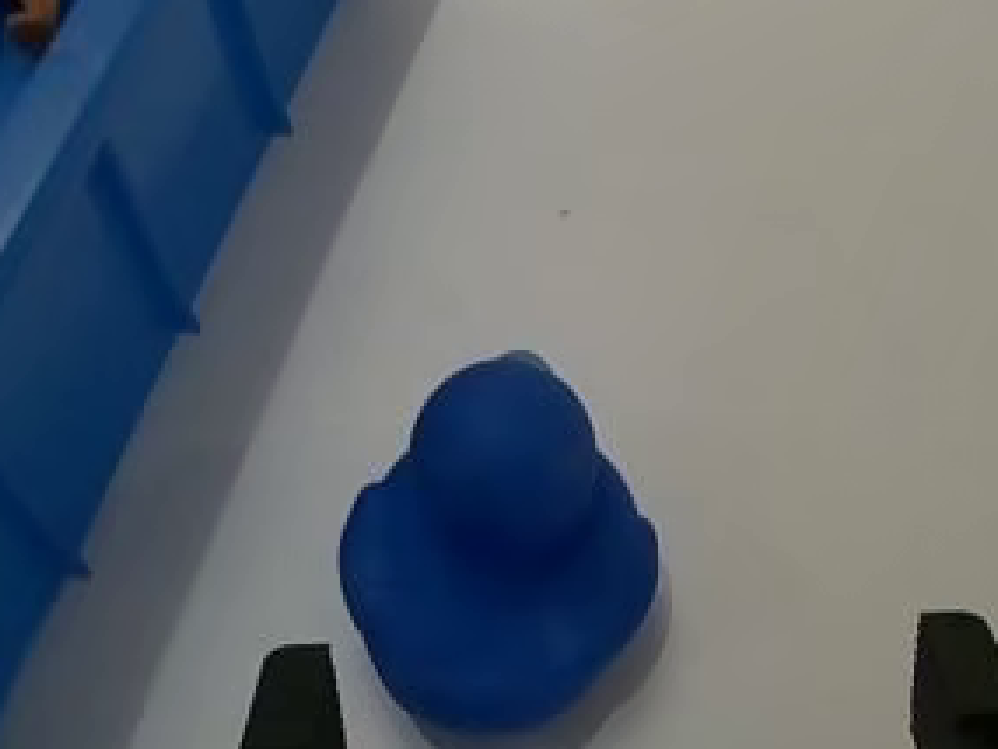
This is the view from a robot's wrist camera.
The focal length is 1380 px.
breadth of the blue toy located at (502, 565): 4.3 cm
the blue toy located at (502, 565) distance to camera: 19.0 cm
